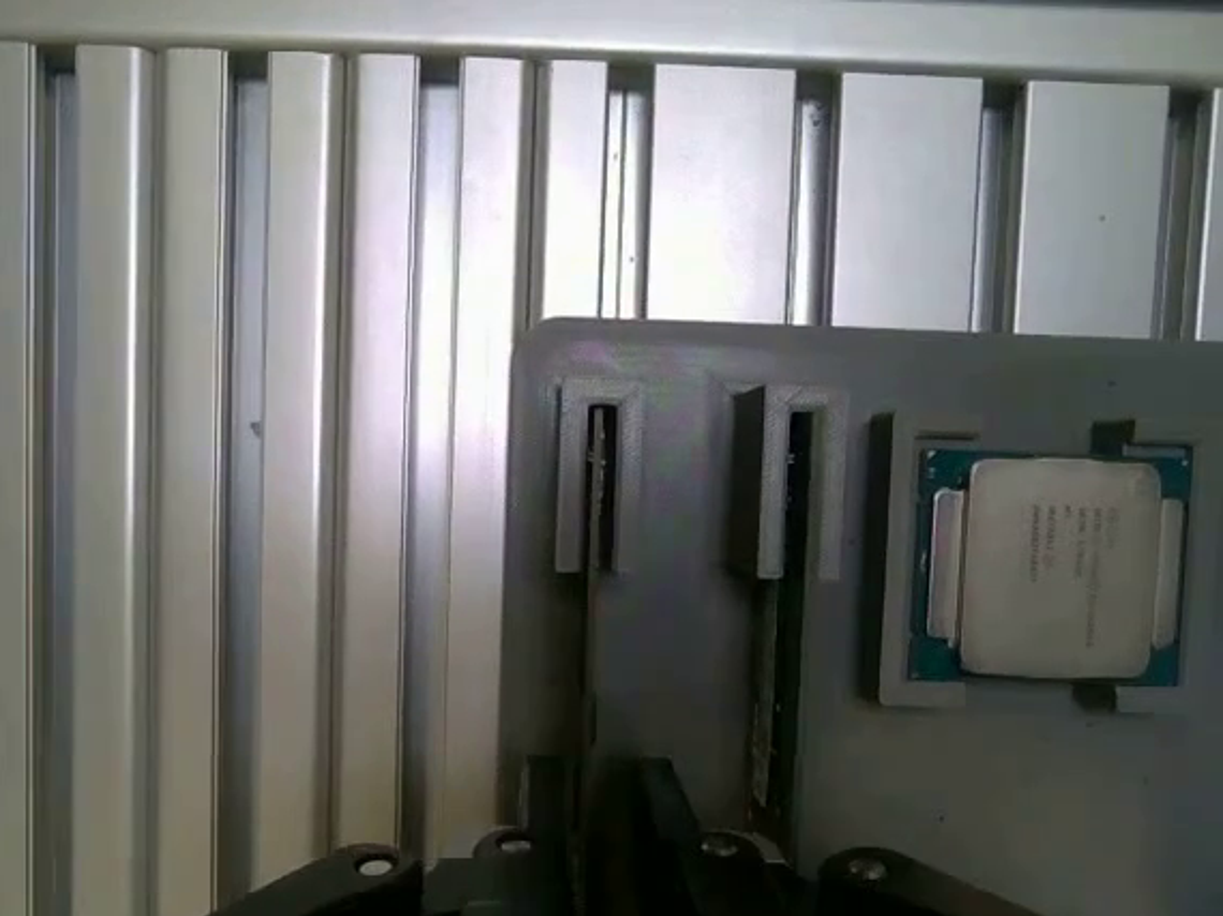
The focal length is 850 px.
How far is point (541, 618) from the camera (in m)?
0.177
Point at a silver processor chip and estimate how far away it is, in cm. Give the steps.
Location: (1063, 530)
Edge pixels: (1053, 679), (1065, 460)
Size in pixels = √((1065 − 1053)² + (679 − 460)²) = 219 px
Real size ≈ 4.2 cm
Distance = focal length × real size ÷ size in pixels = 850 × 4.2 ÷ 219 = 16.3 cm
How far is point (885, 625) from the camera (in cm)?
16.5
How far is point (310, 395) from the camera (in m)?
0.181
